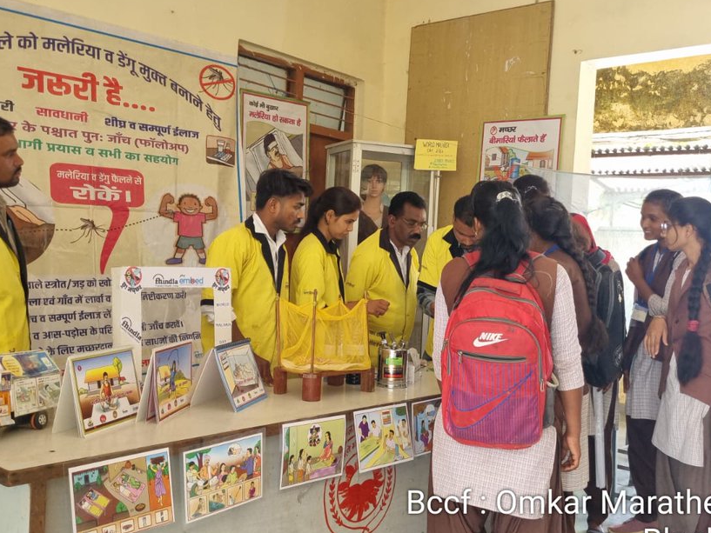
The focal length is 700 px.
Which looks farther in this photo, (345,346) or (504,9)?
(504,9)

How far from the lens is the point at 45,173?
335 centimetres

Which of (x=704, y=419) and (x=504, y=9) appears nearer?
(x=704, y=419)

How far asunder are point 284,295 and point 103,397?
960 millimetres

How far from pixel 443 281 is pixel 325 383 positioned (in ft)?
2.40

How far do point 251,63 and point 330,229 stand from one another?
2.06 meters

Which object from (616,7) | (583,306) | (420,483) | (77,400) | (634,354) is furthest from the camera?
(616,7)

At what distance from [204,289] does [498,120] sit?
298 cm

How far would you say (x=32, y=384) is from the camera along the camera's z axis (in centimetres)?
180

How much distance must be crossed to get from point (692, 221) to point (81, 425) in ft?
7.13

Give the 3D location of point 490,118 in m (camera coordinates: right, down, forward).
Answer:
(0.93, -1.01, 4.77)

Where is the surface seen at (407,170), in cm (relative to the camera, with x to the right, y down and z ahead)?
(38, -69, 506)

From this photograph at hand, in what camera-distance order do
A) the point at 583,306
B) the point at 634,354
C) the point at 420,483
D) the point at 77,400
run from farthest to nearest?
the point at 634,354 → the point at 420,483 → the point at 583,306 → the point at 77,400

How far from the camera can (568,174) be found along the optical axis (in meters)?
4.33

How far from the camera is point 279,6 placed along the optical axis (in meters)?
4.55

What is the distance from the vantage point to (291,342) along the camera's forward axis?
2.33 meters

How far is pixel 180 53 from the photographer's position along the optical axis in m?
3.92

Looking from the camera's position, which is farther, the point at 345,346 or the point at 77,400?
the point at 345,346

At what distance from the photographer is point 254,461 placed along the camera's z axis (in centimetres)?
199

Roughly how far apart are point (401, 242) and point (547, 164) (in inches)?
60.4

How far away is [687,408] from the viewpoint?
2566 millimetres

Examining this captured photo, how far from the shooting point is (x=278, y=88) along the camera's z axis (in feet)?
15.3

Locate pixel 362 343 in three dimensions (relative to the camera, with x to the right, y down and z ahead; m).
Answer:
(0.02, 0.27, 2.41)
